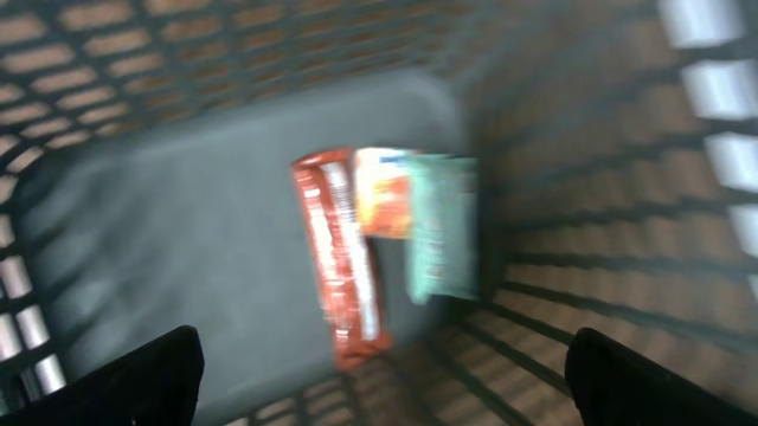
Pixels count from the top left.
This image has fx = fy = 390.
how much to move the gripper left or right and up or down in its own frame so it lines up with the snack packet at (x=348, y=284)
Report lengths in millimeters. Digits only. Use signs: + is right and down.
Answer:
-27, 120
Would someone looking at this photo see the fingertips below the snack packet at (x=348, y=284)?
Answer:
yes
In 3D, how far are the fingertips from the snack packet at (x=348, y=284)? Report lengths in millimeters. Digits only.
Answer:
226
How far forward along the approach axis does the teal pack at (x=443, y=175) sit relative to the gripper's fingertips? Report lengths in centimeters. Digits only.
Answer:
23.2
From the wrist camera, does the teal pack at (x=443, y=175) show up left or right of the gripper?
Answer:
right
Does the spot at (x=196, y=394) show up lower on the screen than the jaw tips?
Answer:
yes
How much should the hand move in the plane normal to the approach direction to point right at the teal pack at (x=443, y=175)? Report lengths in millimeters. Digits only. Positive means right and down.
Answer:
52, 41
